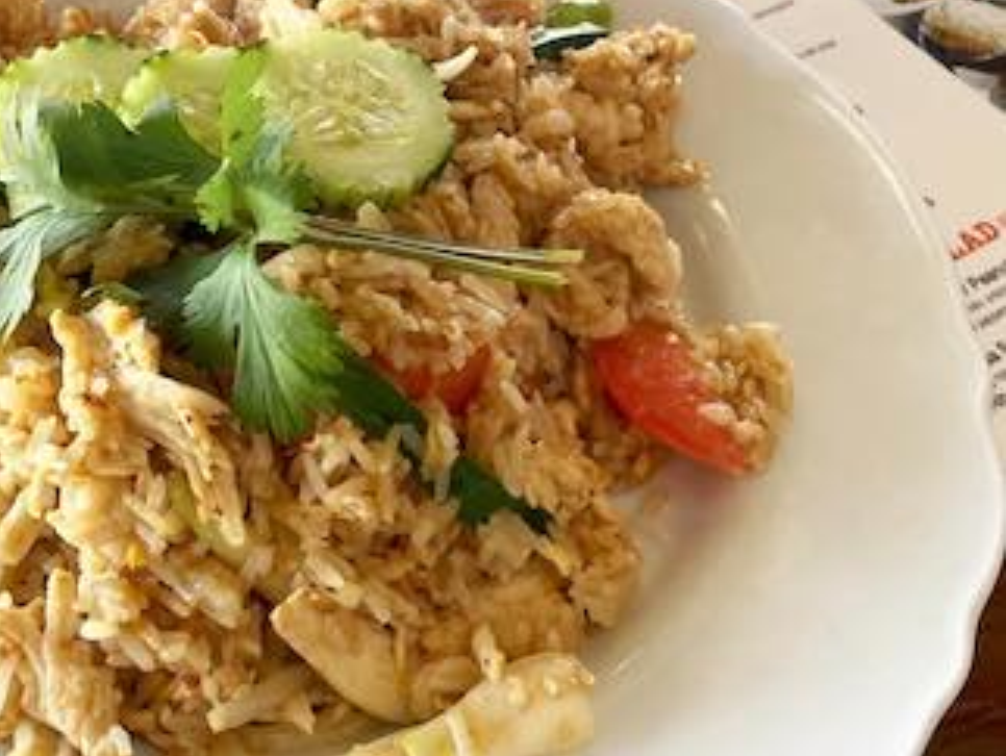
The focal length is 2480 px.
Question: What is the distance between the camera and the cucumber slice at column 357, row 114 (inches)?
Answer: 19.7 inches

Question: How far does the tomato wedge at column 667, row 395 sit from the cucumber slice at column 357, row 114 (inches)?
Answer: 3.3 inches

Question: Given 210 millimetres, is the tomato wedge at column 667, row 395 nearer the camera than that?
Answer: nope

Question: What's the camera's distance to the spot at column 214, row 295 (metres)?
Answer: 0.466 metres

